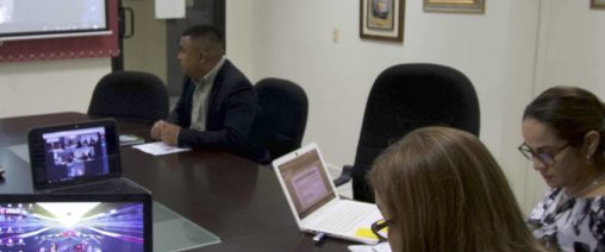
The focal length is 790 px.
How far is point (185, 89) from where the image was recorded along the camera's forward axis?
389 cm

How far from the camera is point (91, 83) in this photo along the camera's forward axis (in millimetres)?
5443

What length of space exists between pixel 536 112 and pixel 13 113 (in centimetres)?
400

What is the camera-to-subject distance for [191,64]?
3679 mm

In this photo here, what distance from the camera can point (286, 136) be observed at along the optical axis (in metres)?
3.76

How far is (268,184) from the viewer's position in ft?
8.96

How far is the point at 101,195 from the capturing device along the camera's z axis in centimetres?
166

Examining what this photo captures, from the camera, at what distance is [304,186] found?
2259mm

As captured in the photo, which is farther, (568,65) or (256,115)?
(568,65)

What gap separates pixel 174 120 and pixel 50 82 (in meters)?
1.78

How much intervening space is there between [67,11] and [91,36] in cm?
26

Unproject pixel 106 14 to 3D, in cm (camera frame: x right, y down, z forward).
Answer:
(-135, -77, 535)

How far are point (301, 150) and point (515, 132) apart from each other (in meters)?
2.37

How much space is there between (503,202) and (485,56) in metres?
3.18

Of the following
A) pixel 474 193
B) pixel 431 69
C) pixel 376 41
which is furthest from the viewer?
pixel 376 41

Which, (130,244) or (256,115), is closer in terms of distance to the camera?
(130,244)

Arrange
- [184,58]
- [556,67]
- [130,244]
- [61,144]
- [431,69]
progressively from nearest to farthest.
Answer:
[130,244]
[61,144]
[431,69]
[184,58]
[556,67]

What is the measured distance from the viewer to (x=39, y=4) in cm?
504

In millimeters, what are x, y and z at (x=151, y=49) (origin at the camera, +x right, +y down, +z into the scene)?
(-1127, -573, 5806)

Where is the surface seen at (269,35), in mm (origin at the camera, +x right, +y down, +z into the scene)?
(-262, -688, 6042)

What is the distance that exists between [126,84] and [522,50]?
2082mm

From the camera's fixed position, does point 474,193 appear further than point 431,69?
No

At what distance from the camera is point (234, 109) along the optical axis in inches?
135
